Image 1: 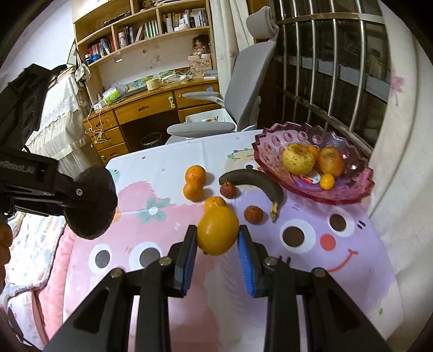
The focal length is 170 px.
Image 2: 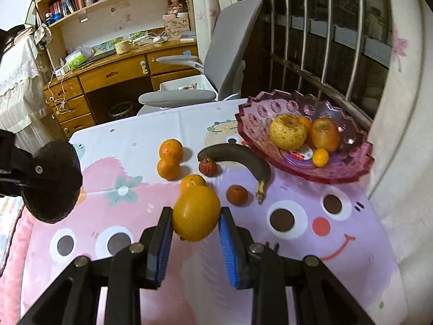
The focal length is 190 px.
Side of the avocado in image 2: left.
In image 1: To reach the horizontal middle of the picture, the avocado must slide right.
